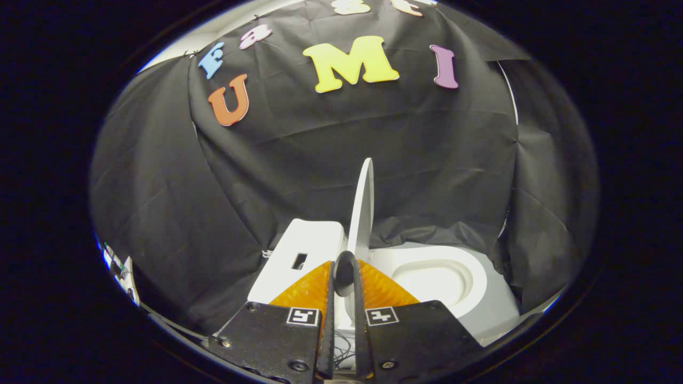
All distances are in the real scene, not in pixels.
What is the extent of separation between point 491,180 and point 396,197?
63.3cm

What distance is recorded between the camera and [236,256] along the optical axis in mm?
1022

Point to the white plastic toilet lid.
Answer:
(364,208)

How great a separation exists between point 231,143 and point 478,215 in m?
1.724

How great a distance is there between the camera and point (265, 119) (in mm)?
783

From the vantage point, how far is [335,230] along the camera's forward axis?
0.509 meters

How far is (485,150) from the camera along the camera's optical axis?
0.696m

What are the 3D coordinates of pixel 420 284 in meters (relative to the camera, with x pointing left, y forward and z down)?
(-0.275, 0.512, 0.383)

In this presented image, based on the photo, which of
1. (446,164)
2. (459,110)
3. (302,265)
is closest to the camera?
(302,265)

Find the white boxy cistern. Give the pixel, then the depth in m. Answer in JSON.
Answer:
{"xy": [299, 250], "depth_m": 0.434}

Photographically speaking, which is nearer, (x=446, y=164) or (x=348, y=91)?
(x=348, y=91)

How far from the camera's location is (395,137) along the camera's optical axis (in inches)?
31.16

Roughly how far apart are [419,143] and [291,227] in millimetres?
748

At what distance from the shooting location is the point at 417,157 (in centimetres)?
84.9

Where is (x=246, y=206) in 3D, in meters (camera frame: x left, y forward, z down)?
(0.743, 1.128, 0.100)

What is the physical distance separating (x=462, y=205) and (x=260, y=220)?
1.466m

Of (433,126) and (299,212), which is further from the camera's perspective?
(299,212)

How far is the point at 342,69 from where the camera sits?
57.8cm

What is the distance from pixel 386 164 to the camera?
2.944ft
